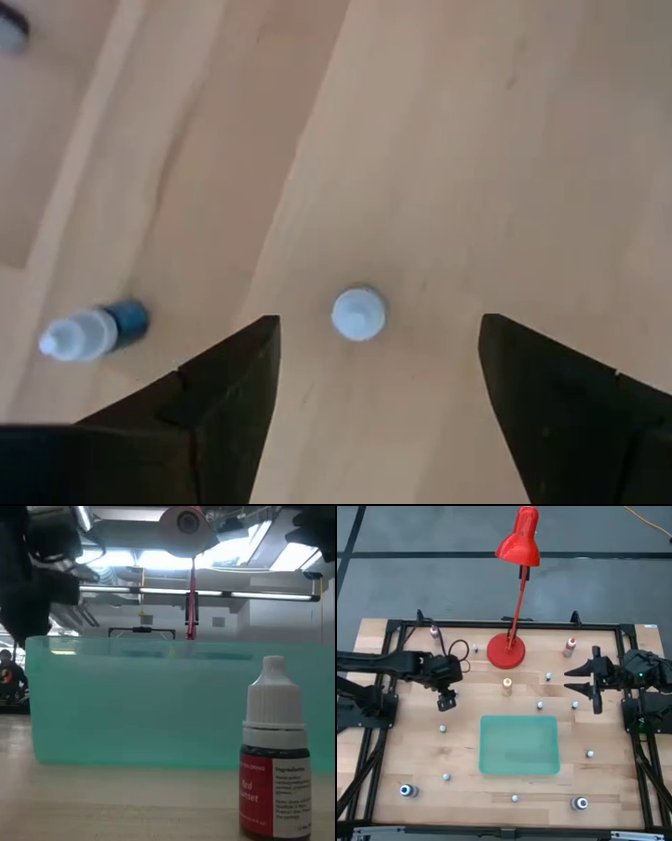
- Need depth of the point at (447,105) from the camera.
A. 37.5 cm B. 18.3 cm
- B.
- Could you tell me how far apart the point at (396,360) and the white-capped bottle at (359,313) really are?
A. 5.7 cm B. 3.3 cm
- B.
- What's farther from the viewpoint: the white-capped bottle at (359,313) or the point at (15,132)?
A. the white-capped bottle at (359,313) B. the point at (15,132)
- B.
